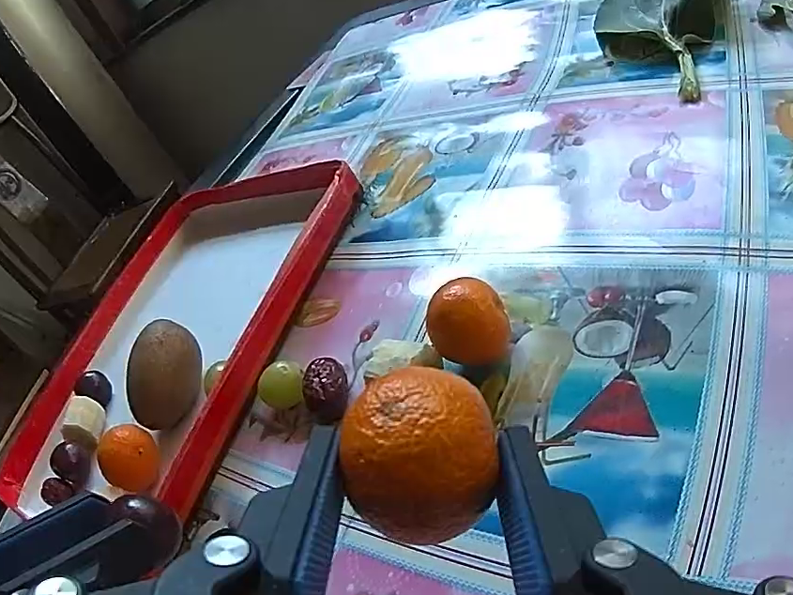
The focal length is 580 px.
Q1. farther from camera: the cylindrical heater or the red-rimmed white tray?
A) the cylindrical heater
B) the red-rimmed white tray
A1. A

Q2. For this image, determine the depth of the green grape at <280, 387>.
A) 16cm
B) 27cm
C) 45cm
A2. B

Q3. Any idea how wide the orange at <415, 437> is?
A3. 3cm.

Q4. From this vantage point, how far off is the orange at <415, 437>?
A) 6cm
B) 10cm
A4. B

